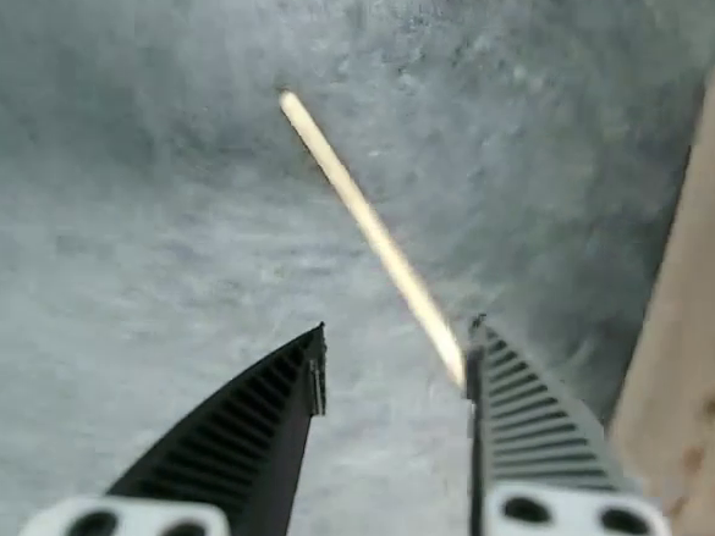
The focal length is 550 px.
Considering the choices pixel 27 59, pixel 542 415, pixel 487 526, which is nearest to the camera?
pixel 487 526

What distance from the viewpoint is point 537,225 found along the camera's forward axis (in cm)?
17.1

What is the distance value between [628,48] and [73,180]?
168 mm

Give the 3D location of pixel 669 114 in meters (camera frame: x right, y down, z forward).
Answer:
(0.093, -0.046, 0.167)

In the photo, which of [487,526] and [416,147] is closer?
[487,526]

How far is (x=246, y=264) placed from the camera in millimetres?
169

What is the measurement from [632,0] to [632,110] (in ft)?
0.102

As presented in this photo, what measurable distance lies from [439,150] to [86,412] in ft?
0.450

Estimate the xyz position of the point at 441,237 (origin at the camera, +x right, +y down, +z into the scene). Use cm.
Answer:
(2.6, -0.9, 17.0)

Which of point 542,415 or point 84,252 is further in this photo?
point 84,252

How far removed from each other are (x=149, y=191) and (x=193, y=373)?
5.8 cm

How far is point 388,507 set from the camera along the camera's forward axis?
18.6 centimetres

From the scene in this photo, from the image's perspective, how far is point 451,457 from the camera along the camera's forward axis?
184 millimetres

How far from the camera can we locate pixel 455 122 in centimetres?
16.5

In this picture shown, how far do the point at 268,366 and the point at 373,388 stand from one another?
2.69 inches

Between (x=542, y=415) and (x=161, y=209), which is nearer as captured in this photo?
(x=542, y=415)

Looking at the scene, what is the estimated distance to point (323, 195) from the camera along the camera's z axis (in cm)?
16.6

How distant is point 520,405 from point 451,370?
0.269 feet

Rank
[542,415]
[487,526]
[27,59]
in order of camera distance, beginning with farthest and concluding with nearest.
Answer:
1. [27,59]
2. [542,415]
3. [487,526]

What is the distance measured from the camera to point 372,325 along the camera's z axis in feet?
0.572

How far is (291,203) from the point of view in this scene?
6.55 inches

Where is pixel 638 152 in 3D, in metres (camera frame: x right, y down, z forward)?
(0.085, -0.035, 0.169)

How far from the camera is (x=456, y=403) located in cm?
18.1
